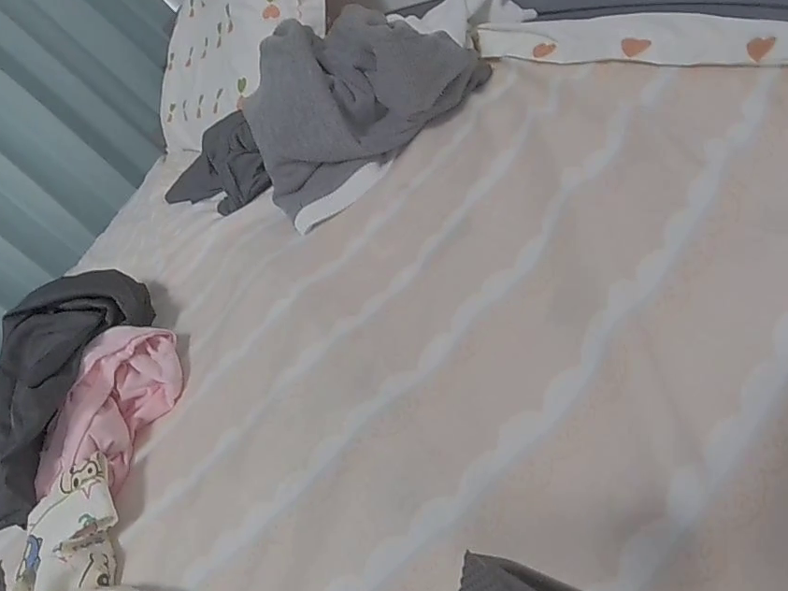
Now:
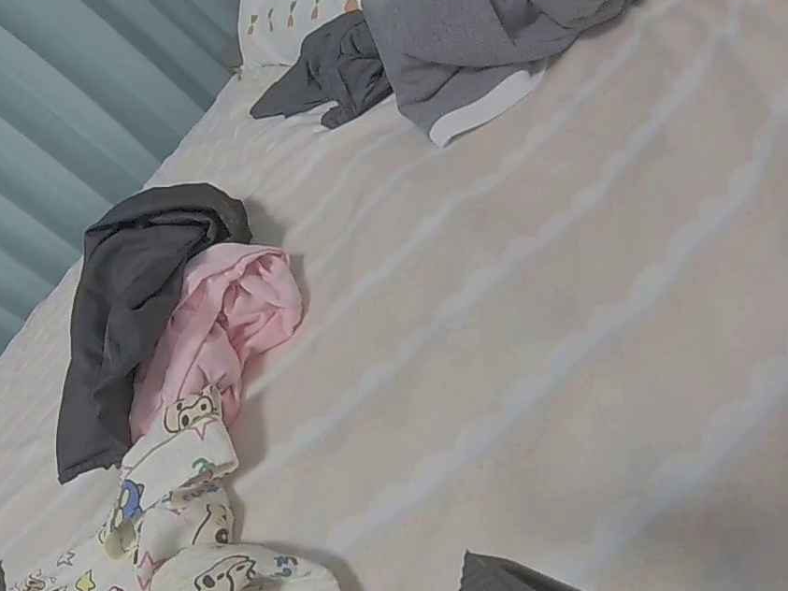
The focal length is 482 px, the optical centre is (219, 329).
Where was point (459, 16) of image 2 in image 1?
[312, 120]
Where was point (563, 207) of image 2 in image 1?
[381, 288]
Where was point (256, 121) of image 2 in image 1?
[169, 205]
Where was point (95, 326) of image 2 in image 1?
[7, 402]
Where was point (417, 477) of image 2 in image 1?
[246, 524]
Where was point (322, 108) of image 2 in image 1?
[218, 196]
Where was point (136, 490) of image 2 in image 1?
[36, 543]
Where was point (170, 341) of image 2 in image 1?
[68, 414]
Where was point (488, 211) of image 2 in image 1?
[325, 294]
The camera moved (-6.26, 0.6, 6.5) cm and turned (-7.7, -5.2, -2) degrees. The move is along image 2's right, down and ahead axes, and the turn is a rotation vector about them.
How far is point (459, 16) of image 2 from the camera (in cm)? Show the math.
Match in image 1: (312, 120)
Lens distortion: too large to triangulate
Depth ≈ 32.8 cm
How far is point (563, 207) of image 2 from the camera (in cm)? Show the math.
Match in image 1: (381, 288)
Lens distortion: too large to triangulate
Depth ≈ 25.3 cm
